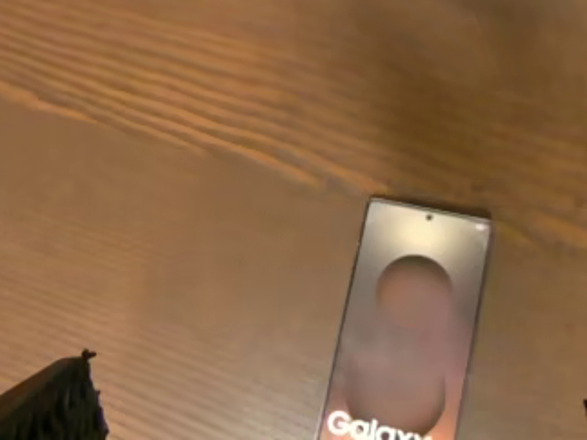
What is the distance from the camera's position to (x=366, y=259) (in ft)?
1.148

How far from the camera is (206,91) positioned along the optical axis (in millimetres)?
393

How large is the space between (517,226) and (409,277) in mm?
73

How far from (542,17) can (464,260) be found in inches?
6.78

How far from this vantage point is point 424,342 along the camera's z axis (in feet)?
1.100

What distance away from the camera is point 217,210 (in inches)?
14.89

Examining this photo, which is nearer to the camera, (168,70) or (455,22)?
(455,22)

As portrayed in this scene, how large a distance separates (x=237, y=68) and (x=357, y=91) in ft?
0.267

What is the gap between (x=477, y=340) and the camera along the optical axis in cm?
34.0

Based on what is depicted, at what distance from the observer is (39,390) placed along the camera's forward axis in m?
0.085

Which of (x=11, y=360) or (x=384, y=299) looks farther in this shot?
(x=11, y=360)

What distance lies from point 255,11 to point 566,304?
0.274 m

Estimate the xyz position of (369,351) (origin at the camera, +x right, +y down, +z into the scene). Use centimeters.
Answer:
(4.5, 7.5, 34.1)

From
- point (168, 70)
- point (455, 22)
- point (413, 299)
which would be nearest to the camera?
point (413, 299)

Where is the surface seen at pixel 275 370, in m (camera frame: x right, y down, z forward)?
(-0.009, 0.088, 0.357)

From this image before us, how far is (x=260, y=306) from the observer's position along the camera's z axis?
0.364 m

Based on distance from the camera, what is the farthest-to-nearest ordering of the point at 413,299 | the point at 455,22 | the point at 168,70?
1. the point at 168,70
2. the point at 455,22
3. the point at 413,299

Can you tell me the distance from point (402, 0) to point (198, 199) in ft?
0.614

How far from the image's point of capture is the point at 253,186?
37.7 cm

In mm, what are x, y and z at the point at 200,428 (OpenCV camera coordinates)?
(-52, 120, 358)

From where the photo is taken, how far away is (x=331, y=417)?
0.339 meters

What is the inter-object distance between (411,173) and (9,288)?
0.852ft

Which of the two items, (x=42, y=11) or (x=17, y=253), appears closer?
(x=17, y=253)
